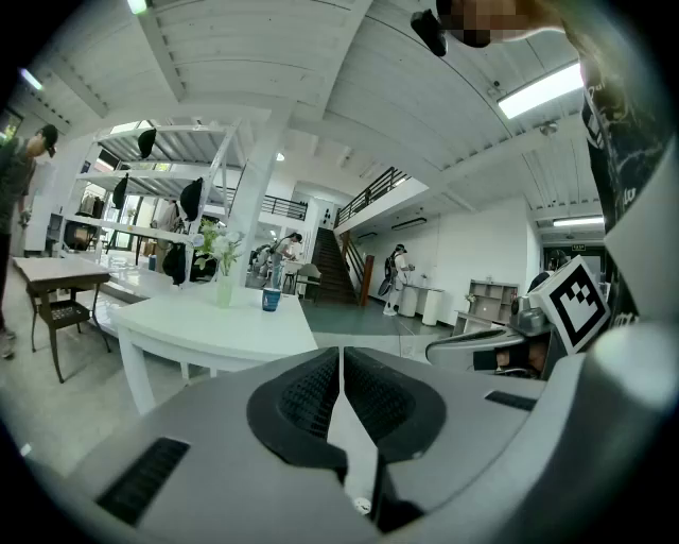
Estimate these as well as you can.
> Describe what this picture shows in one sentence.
A fisheye view from a gripper shows a bright, white-walled indoor space with tables, shelves, a staircase and several people standing around.
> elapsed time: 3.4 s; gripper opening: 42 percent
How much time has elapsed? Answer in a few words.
3.4 s
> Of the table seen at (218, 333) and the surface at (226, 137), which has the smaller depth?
The table seen at (218, 333).
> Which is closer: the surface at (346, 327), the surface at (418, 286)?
The surface at (346, 327).
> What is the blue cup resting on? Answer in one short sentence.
The blue cup is on the white table.
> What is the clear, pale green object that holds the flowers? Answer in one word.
Vase
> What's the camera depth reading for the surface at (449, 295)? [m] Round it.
3.0 m.
